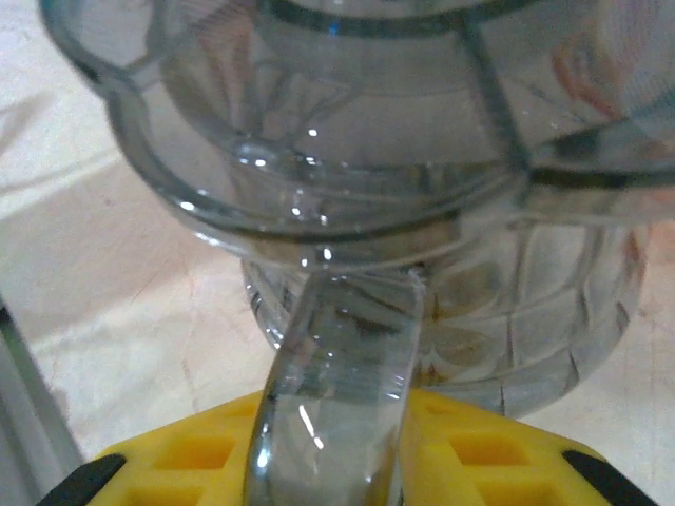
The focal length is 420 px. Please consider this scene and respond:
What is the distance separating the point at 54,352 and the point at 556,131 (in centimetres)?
20.8

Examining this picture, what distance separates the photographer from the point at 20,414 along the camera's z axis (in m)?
0.14

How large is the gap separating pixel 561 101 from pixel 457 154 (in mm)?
51

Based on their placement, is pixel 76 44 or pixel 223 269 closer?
pixel 223 269

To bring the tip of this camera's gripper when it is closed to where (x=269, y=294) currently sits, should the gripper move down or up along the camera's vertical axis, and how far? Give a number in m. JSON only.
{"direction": "up", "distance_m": 0.021}

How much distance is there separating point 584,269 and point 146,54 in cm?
23.0

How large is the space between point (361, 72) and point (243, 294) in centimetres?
12.1

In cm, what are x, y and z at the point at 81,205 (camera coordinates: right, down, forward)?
(-10.8, -2.1, 17.8)

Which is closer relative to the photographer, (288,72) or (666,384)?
(666,384)

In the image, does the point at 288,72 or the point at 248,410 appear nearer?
the point at 248,410

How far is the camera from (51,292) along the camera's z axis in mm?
161

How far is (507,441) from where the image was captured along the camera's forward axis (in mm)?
69

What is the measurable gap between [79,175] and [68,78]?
7.3cm

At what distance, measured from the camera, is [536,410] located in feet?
0.37

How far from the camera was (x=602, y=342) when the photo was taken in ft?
0.38

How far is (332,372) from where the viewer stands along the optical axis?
75 mm

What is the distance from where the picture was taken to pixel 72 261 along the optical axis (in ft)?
0.54

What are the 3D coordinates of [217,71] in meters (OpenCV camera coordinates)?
(-0.059, -0.094, 0.211)

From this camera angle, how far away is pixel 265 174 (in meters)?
0.17

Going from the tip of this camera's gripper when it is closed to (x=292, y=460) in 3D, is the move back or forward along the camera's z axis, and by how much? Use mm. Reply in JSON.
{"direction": "back", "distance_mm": 28}

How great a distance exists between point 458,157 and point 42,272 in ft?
0.57

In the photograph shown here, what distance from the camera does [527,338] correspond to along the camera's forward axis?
118 mm

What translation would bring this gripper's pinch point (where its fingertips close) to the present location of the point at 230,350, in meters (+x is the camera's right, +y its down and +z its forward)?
(-0.035, -0.003, 0.044)

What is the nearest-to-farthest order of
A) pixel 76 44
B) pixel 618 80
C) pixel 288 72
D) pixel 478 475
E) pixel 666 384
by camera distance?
pixel 478 475 → pixel 666 384 → pixel 618 80 → pixel 288 72 → pixel 76 44

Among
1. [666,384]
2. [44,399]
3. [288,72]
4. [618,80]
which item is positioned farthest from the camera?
[288,72]

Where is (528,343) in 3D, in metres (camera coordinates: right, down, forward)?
(0.056, 0.025, 0.118)

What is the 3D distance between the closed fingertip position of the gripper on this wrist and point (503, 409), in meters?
0.05
